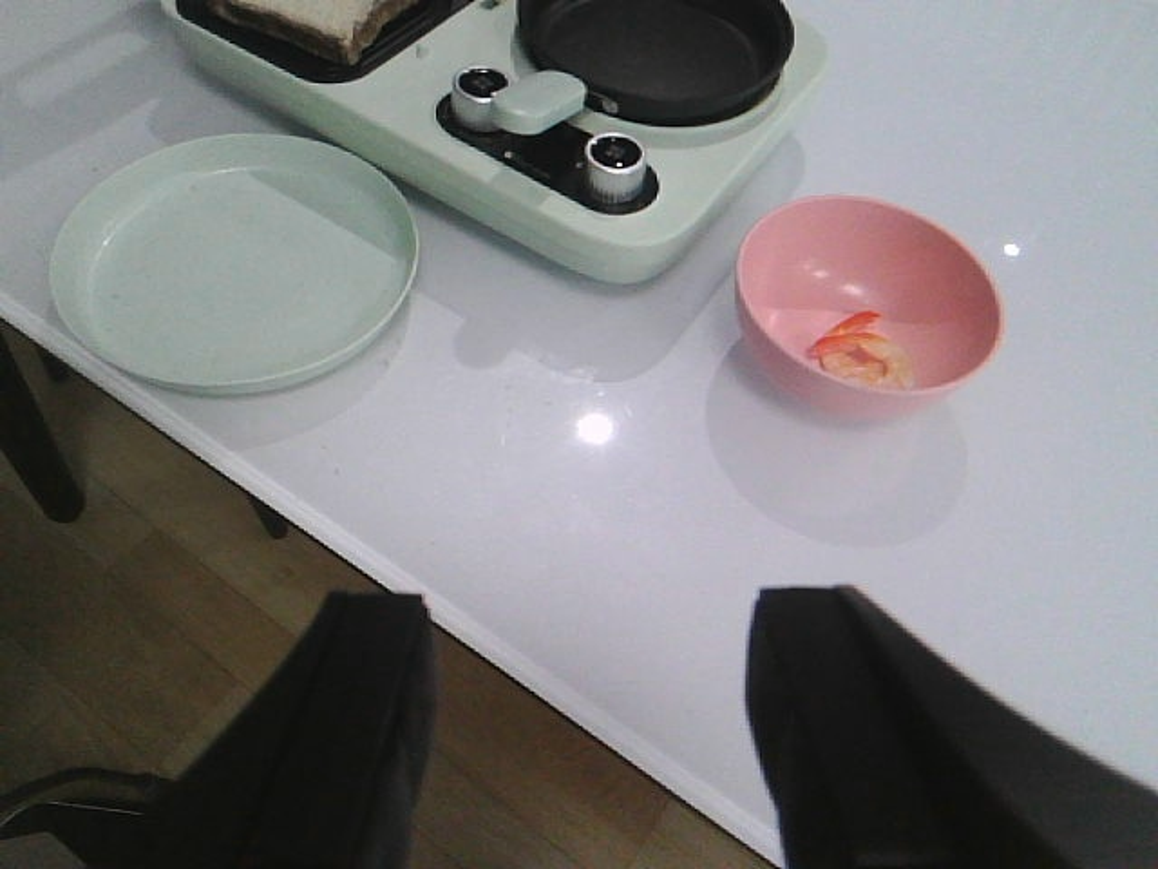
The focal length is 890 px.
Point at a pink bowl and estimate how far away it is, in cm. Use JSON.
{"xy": [825, 257], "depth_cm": 49.3}
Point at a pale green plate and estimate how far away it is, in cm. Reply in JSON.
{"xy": [236, 263], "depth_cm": 48.8}
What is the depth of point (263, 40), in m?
0.517
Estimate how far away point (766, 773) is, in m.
0.108
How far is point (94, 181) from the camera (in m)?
0.523
